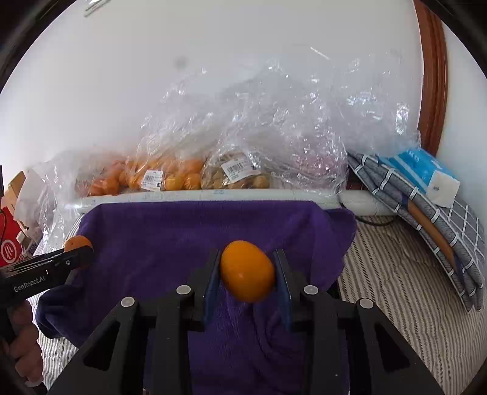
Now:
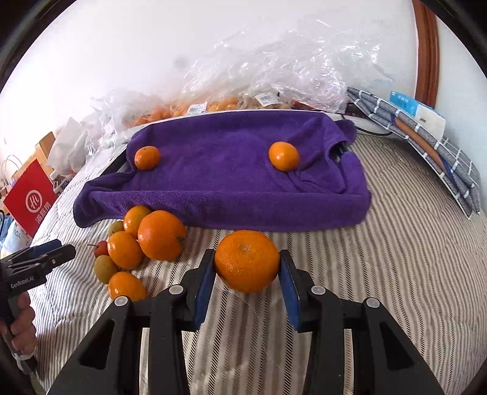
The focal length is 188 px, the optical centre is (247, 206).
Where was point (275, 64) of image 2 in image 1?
[249, 113]
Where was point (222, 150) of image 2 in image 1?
[174, 269]
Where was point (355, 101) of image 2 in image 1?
[356, 169]
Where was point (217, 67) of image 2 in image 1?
[177, 116]
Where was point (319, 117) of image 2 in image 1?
[307, 211]
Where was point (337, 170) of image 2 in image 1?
hidden
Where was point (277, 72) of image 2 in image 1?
[252, 125]
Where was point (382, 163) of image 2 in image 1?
[383, 272]
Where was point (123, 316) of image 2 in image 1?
on the gripper
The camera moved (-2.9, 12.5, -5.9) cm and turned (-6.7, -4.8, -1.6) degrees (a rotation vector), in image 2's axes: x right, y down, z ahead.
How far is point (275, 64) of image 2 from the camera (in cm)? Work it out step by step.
Same point in image 1: (249, 113)
Lens distortion: too large to triangulate
Depth: about 31.6 cm
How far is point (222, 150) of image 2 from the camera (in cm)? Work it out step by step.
Same point in image 1: (174, 269)
Lens distortion: too large to triangulate
Depth: about 25.8 cm
